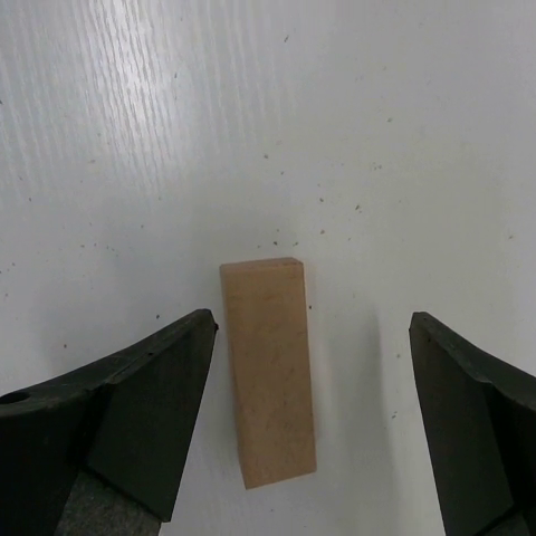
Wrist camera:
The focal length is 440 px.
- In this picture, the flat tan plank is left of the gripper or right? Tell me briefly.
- With respect to the fingers, the flat tan plank is located on the left.
